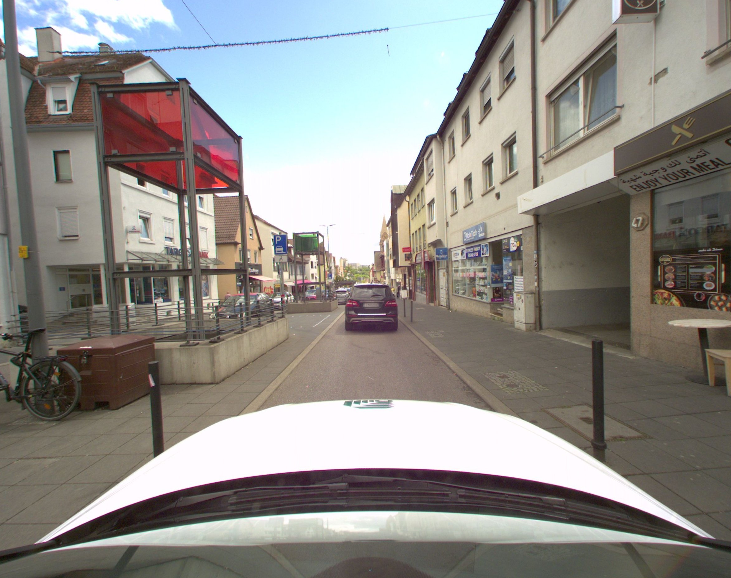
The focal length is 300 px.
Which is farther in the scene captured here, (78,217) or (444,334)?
(78,217)

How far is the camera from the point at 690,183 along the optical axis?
441cm

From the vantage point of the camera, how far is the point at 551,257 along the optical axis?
26.5 ft

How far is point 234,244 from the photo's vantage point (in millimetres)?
28499

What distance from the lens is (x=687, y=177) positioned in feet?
14.3

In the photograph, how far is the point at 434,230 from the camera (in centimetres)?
1755

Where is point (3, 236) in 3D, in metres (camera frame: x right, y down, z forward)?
(-12.54, -1.80, 10.34)

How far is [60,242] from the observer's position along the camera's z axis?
1543 centimetres

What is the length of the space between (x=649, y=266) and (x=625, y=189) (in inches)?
53.5

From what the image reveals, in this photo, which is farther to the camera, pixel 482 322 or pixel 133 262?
pixel 133 262

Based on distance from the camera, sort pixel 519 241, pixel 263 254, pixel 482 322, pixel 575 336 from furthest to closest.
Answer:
pixel 263 254
pixel 482 322
pixel 519 241
pixel 575 336

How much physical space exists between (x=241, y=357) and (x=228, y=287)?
25.1 m

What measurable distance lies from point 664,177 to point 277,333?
839 centimetres

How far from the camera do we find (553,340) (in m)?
7.03

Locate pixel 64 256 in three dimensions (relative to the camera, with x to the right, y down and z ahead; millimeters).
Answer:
(-15571, -1665, 15437)

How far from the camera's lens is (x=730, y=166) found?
3.82 metres

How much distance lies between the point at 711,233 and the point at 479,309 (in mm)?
8224

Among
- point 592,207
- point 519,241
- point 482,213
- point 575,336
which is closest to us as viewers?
point 575,336

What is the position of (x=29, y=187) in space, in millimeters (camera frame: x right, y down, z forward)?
(-4089, -1220, 3629)

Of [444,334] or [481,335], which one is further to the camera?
[444,334]

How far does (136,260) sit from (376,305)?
45.9 feet

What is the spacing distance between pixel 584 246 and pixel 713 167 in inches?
168

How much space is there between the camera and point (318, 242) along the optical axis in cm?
2071
